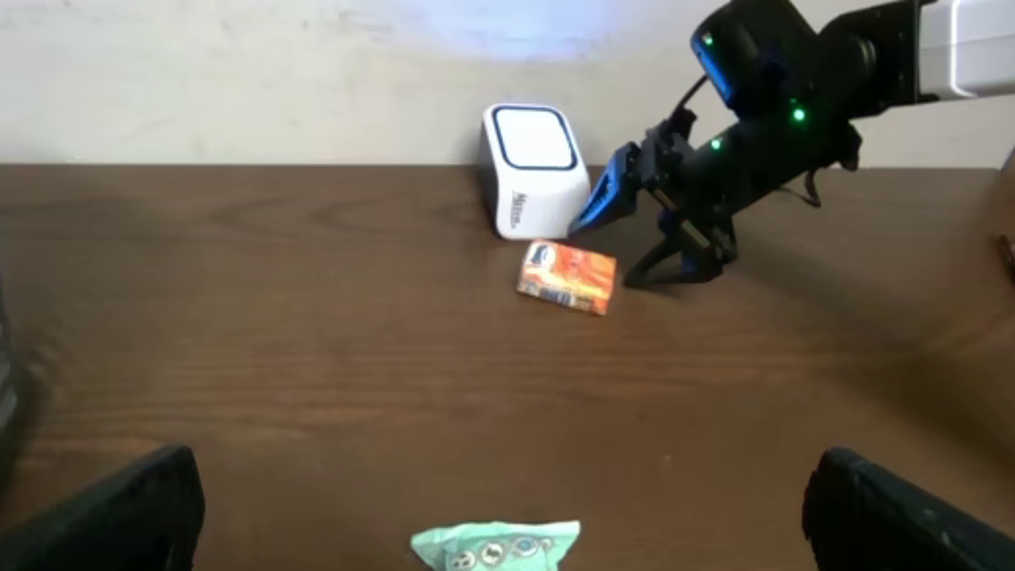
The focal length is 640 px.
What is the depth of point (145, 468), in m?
0.088
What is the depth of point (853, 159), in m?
0.428
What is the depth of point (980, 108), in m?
0.854
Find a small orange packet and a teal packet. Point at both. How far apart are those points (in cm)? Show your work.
Small orange packet: pixel (566, 274), depth ≈ 53.1 cm
Teal packet: pixel (491, 560), depth ≈ 30.5 cm
Offset in the image plane ≈ 14.5 cm
Depth offset = 53.1 - 30.5 = 22.6 cm
Distance = √(offset in the image plane² + depth offset²) = √(14.5² + 22.6²) = 26.9 cm
